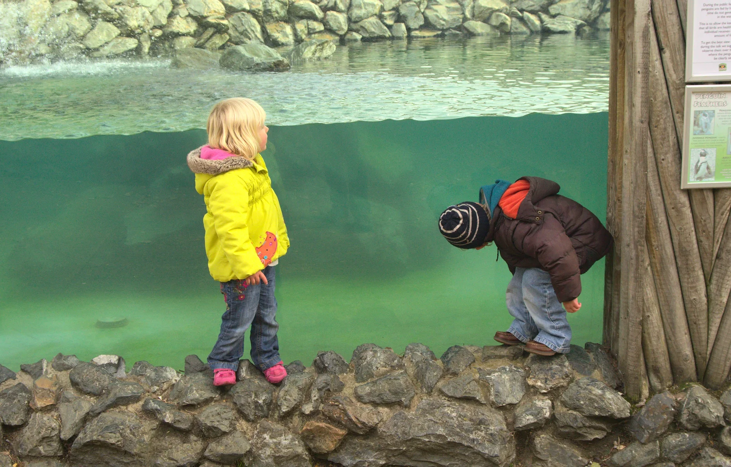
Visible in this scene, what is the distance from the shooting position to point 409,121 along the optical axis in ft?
21.1

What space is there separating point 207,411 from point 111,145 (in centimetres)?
430

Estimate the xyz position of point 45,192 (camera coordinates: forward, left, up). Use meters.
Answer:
(5.23, 2.88, 0.37)

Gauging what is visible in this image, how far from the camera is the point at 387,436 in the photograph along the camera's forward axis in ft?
8.59

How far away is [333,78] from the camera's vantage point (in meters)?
6.38

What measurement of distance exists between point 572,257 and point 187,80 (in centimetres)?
504

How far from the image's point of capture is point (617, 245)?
2.67m

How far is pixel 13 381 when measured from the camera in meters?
2.96

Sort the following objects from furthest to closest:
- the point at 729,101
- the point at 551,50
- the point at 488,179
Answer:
the point at 551,50
the point at 488,179
the point at 729,101

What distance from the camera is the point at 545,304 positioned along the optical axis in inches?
104

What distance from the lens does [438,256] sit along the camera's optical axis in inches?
216

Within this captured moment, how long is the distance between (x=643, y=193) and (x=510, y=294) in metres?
0.78

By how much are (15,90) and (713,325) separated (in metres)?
7.05

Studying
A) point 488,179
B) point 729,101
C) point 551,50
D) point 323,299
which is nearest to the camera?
point 729,101

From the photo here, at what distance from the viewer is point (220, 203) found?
2434 millimetres

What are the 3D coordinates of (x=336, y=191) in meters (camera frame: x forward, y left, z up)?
(5.23, 0.26, 0.38)

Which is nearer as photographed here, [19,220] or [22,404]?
[22,404]

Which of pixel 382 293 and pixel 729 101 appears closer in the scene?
pixel 729 101

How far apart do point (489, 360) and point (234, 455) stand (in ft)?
4.20

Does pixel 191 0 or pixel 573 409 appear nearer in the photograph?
pixel 573 409

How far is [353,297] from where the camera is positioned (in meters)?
4.86

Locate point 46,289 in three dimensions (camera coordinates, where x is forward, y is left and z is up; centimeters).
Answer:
(497, 273, -48)

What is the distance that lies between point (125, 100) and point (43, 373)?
3759mm
